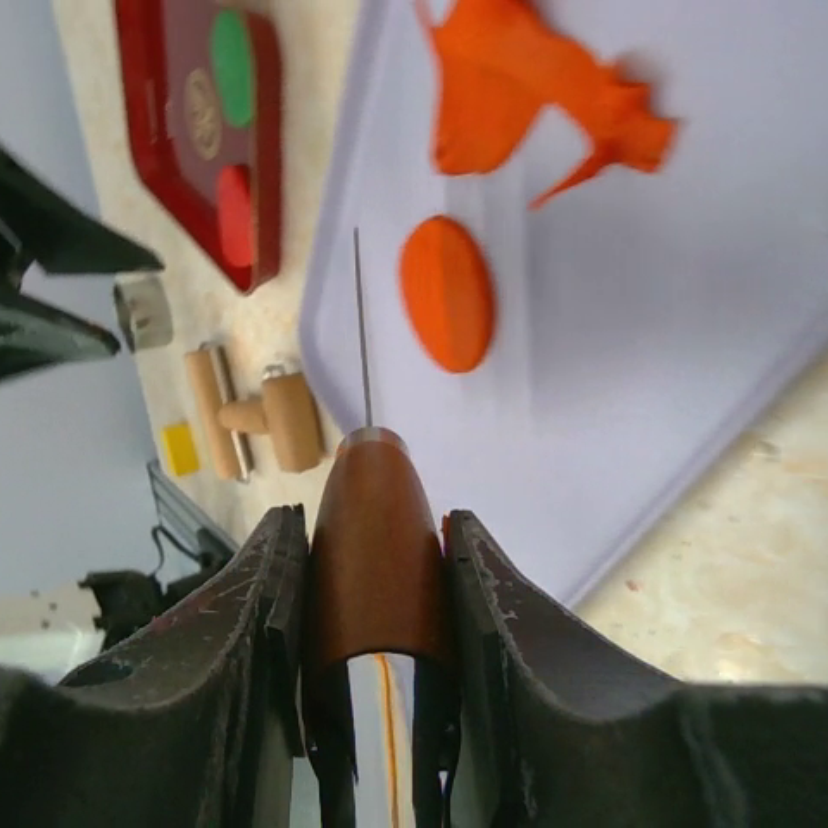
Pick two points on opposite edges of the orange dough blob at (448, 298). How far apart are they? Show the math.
Actual size ≈ 6.5 cm
Edge pixels: (433, 218), (463, 372)
Size in the image = √((463 − 433)² + (372 − 218)²) = 157 px
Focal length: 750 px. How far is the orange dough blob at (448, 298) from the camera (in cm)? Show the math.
Depth = focal length × actual size ÷ size in the image = 750 × 6.5 ÷ 157 = 31.1 cm
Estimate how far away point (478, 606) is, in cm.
9.5
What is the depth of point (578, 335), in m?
0.262
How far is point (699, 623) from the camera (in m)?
0.255
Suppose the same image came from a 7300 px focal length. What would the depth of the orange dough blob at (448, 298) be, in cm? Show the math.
Depth = focal length × actual size ÷ size in the image = 7300 × 6.5 ÷ 157 = 302.2 cm
